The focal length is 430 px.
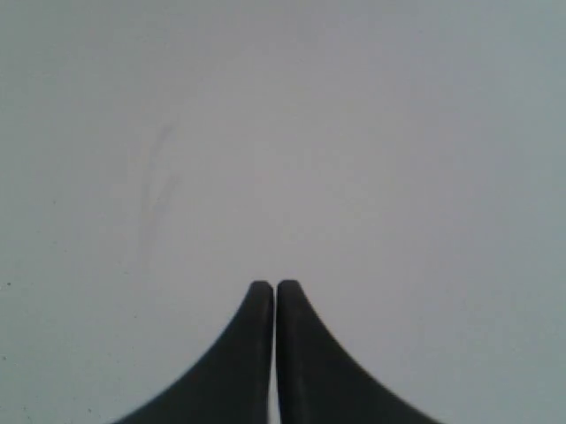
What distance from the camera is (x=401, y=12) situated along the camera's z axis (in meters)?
0.367

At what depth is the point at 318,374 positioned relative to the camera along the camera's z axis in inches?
2.87

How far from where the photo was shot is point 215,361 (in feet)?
0.250

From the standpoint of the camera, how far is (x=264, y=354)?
8.1 cm

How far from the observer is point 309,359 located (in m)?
0.078

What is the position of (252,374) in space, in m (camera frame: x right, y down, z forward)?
(-0.005, 0.030, 0.072)

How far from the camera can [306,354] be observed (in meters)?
0.079

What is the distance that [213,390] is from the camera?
67 millimetres

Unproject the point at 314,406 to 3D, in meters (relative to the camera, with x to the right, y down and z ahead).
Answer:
(0.005, 0.031, 0.063)

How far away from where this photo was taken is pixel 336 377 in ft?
0.237

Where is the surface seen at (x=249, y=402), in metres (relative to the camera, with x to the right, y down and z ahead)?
(-0.005, 0.030, 0.064)

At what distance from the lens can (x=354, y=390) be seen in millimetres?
68
